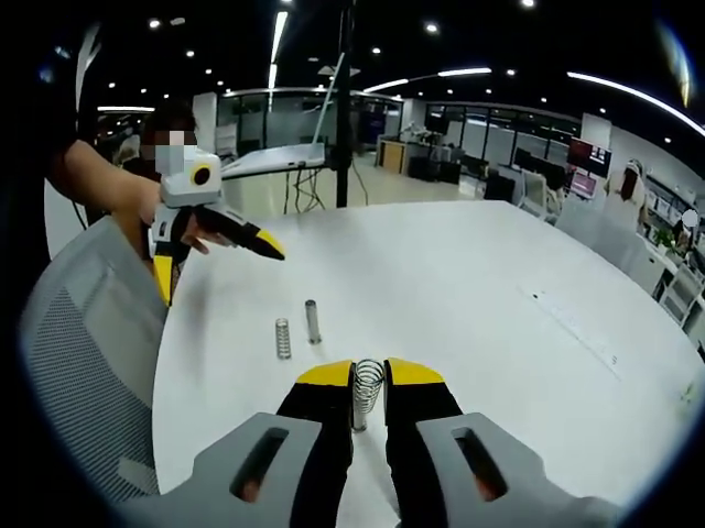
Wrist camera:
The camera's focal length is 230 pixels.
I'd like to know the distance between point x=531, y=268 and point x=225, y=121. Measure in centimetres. 639.8 cm
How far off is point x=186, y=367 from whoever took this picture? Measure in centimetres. 19.0 cm
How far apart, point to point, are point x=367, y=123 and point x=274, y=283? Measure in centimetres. 607.4 cm
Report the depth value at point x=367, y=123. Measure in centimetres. 526.0 cm
